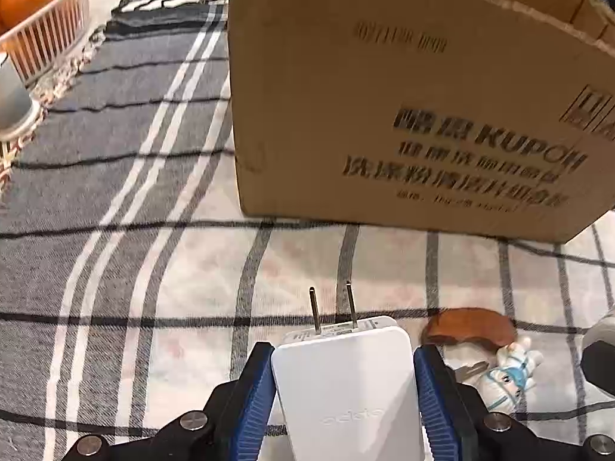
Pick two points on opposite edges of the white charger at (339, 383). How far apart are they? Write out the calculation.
True size ≈ 4.3 cm
Opposite edges: (278, 392), (414, 373)
Size in pixels = √((414 − 278)² + (392 − 373)²) = 137 px
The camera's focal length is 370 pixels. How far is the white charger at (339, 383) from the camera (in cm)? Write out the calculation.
Depth = focal length × true size ÷ size in pixels = 370 × 4.3 ÷ 137 = 11.6 cm
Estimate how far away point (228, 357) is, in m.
0.174
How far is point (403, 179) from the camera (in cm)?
17.6
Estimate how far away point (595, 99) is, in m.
0.118
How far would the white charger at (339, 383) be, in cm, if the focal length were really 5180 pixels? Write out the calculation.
Depth = focal length × true size ÷ size in pixels = 5180 × 4.3 ÷ 137 = 162.6 cm
